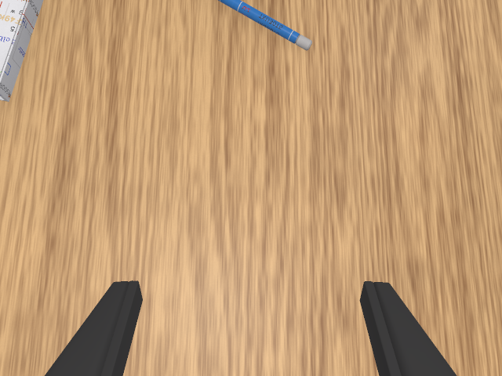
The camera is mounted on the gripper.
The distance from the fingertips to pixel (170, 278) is 6.4 inches.
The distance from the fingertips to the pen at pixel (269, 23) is 9.2 inches.
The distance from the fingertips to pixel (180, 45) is 8.9 inches.
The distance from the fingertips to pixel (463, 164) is 9.5 inches.
